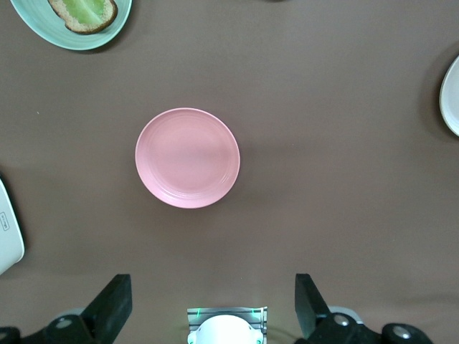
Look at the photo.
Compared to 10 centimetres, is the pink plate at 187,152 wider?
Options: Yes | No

Yes

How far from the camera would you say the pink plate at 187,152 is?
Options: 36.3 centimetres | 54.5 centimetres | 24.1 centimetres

54.5 centimetres

